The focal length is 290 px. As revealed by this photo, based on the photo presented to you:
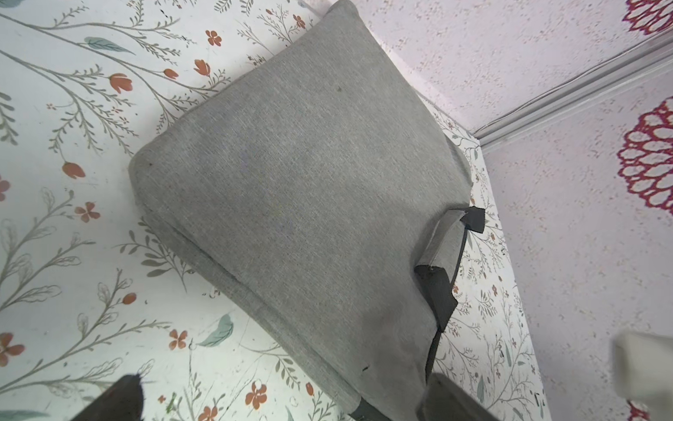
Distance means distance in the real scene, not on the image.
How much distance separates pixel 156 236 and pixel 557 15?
63.3 cm

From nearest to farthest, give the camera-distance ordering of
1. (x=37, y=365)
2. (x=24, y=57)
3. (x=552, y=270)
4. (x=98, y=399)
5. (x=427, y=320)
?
1. (x=98, y=399)
2. (x=37, y=365)
3. (x=24, y=57)
4. (x=427, y=320)
5. (x=552, y=270)

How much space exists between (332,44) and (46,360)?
0.343 meters

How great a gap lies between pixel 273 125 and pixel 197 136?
65mm

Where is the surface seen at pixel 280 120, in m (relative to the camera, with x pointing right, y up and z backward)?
(-0.048, 0.069, -0.240)

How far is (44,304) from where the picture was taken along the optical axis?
0.413 ft

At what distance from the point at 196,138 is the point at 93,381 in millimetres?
143

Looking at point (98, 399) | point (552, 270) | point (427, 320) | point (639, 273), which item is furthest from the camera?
point (552, 270)

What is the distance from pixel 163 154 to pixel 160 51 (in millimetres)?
102

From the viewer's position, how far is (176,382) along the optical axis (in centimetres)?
15.6

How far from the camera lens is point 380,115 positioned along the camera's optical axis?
345 mm

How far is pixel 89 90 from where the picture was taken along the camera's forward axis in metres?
0.171

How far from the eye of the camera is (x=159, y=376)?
151 millimetres

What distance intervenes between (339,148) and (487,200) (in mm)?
431

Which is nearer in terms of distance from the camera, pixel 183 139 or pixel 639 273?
pixel 183 139

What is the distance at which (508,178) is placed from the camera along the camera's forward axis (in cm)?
72.5

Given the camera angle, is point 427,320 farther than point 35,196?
Yes

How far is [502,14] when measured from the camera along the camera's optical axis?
49.5cm

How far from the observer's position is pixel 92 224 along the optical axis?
0.494 feet

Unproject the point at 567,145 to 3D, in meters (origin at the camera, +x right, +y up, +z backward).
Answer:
(0.454, 0.118, -0.664)

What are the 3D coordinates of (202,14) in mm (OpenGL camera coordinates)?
(-122, 165, -254)

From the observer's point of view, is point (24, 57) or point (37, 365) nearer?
point (37, 365)

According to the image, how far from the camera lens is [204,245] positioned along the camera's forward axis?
6.65 inches
